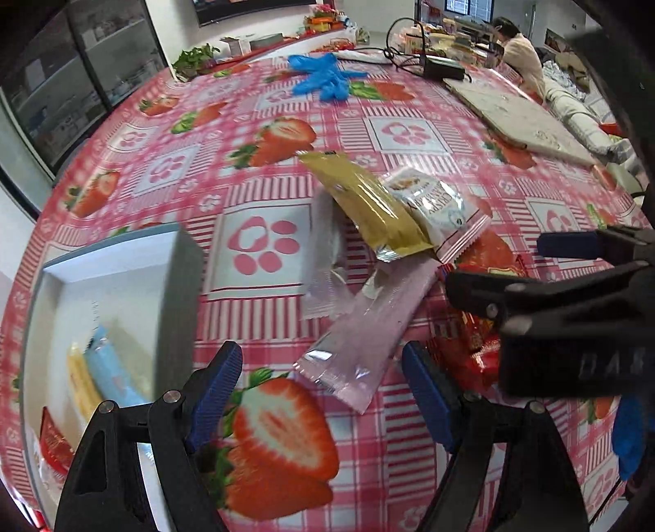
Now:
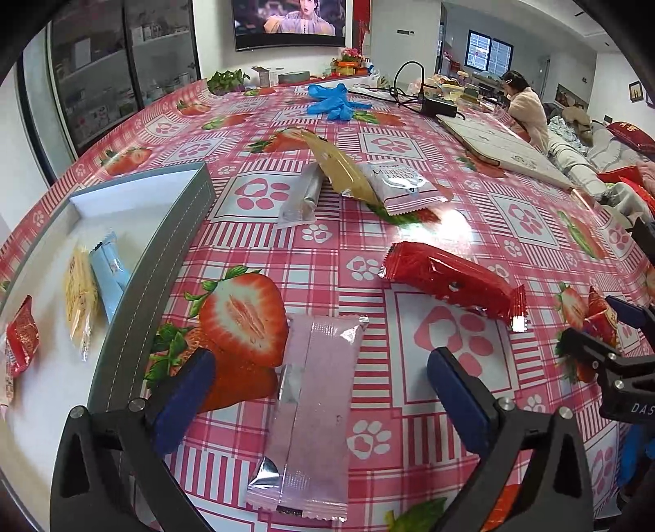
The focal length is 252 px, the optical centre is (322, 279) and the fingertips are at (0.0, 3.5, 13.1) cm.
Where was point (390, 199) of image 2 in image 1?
[442, 246]
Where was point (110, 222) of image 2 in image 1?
[96, 291]
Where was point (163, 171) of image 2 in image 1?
[135, 234]
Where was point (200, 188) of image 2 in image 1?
[186, 257]
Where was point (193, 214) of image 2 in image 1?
[187, 297]
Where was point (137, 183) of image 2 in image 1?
[111, 249]
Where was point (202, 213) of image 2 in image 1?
[196, 289]
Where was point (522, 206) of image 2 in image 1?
[558, 210]
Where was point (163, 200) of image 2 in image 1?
[145, 264]
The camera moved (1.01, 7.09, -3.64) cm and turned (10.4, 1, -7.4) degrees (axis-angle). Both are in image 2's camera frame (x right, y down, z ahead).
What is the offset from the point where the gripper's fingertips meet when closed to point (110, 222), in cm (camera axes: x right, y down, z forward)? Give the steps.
In image 1: (96, 291)
Lens distortion: too large to triangulate
Depth ≈ 17.6 cm
Right of the camera ≈ -20.7 cm
Down from the camera ≈ -5.5 cm
Offset = (right, down, depth) - fingertips = (-20.7, -5.5, 17.6) - (0.0, 3.5, 13.1) = (-20.7, -9.0, 4.5) cm
Between the fingers? no
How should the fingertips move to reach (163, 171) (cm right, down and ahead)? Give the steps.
In image 1: (135, 234)
Lens distortion: too large to triangulate
Depth ≈ 16.8 cm
Right of the camera ≈ -13.5 cm
Down from the camera ≈ -9.1 cm
Offset = (right, down, depth) - fingertips = (-13.5, -9.1, 16.8) - (0.0, 3.5, 13.1) = (-13.5, -12.6, 3.7) cm
Between the fingers? no
